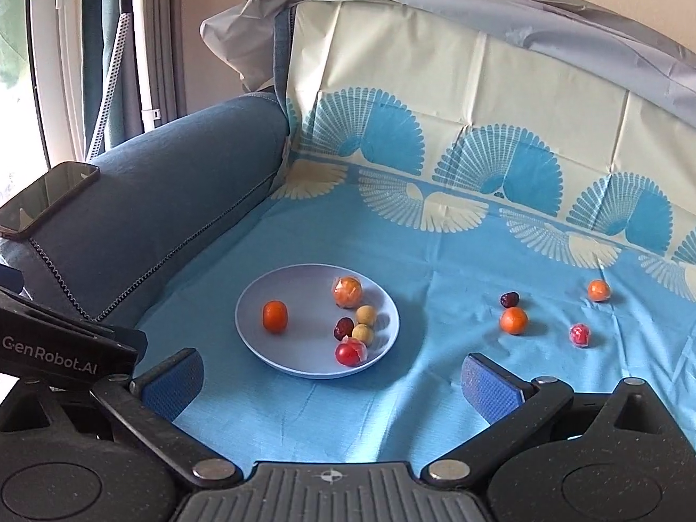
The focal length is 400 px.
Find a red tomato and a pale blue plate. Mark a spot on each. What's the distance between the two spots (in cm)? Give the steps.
Red tomato: at (347, 354), depth: about 41.2 cm
Pale blue plate: at (305, 286), depth: about 51.7 cm
Offset in the image plane: about 8.3 cm
Depth offset = 51.7 - 41.2 = 10.5 cm
Distance = sqrt(offset in the image plane^2 + depth offset^2) = sqrt(8.3^2 + 10.5^2) = 13.4 cm
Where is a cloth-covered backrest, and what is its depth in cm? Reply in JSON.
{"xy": [495, 105], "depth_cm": 66.7}
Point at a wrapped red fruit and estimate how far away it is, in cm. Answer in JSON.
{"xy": [580, 335], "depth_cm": 44.2}
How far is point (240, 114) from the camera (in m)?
0.70
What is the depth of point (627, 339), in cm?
45.7
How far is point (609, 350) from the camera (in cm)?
44.1
